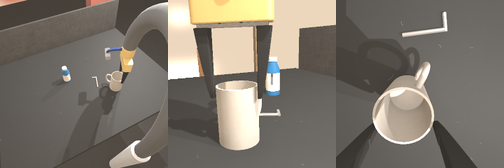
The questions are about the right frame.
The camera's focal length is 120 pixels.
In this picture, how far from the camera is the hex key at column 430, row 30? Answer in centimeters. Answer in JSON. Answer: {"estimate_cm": 23.2}
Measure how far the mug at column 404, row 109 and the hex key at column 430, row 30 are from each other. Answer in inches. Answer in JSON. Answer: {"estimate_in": 6.5}
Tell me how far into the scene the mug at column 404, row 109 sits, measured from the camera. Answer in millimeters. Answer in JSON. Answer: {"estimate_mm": 263}
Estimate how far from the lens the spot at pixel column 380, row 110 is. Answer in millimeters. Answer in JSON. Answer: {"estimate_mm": 179}
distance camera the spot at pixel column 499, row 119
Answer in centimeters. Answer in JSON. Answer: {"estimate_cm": 28.5}
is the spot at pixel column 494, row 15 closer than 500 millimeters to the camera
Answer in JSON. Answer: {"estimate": true}
